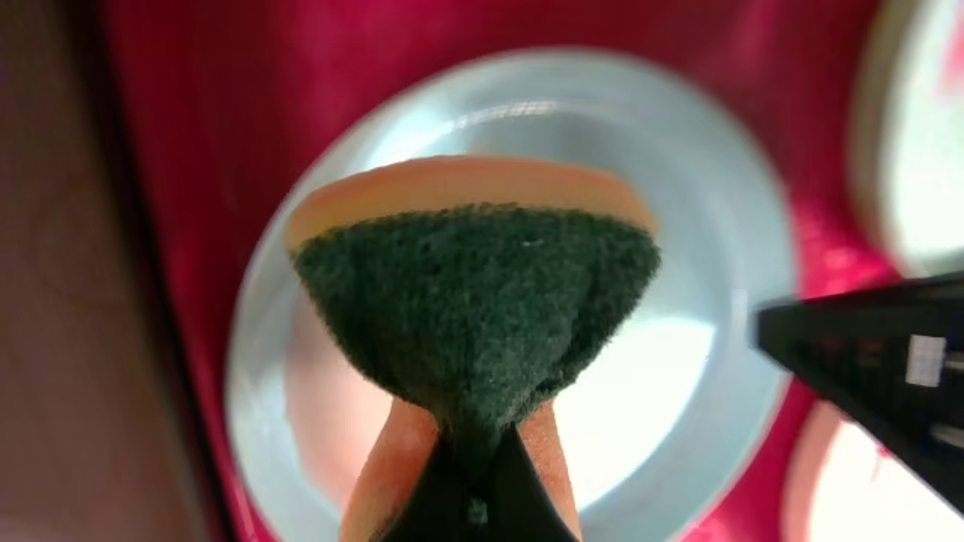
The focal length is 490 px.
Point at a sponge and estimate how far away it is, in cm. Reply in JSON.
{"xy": [476, 261], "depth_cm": 7.3}
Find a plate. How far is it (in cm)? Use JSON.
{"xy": [665, 413], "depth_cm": 19.6}
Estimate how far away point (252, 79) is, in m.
0.13
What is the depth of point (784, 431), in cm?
22.1
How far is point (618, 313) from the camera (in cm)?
8.2
